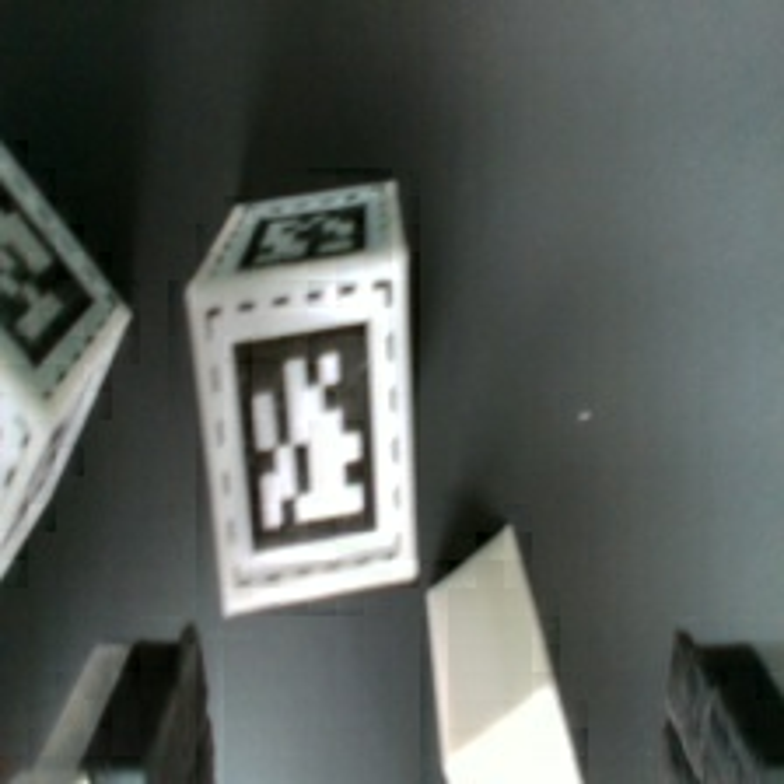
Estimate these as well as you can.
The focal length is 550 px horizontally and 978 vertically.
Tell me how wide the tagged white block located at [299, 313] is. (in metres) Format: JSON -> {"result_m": 0.031}
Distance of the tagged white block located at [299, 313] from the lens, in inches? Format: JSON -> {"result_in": 3.1}
